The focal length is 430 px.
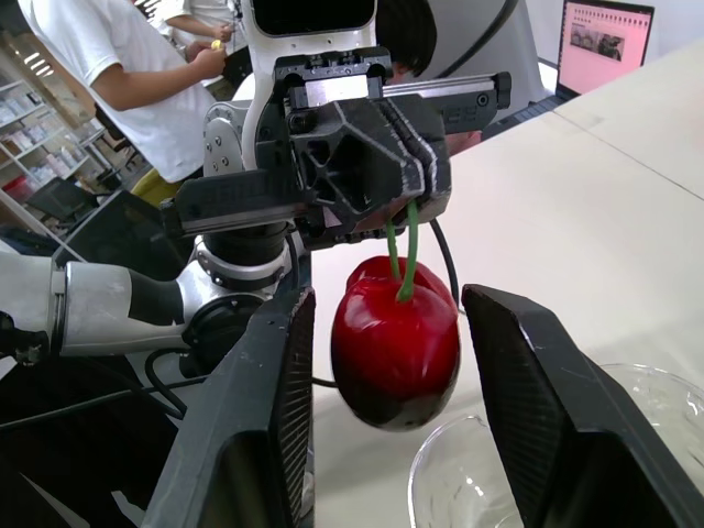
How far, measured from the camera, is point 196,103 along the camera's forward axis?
1048mm

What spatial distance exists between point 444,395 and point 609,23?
39.31 inches

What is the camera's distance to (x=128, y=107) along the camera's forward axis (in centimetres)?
98.2

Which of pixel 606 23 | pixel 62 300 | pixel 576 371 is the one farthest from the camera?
pixel 606 23

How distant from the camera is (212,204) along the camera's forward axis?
0.142 metres

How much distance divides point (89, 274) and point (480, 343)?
0.922 feet

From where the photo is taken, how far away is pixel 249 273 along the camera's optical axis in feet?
1.010

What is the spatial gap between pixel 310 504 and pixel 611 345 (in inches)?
9.86

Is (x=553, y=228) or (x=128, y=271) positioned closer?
(x=128, y=271)

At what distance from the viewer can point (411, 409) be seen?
0.270 feet

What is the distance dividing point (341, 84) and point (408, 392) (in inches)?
3.72

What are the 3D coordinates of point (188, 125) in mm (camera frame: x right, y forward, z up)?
(-405, 1049, 344)

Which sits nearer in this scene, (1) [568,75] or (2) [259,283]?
(2) [259,283]

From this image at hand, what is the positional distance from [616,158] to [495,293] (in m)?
0.474

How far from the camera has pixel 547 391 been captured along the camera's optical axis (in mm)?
61

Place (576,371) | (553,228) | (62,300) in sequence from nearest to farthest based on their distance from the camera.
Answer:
(576,371) < (62,300) < (553,228)

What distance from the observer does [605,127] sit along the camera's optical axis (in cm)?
52.2

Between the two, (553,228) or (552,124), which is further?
(552,124)

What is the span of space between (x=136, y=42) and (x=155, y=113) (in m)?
0.158

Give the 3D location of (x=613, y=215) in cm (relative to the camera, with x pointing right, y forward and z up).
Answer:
(24.8, 40.9, 4.9)

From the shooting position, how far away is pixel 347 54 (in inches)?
5.21

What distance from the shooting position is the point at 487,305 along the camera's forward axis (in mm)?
87

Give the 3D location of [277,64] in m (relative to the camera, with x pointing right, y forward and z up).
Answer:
(-0.024, 0.132, 0.062)
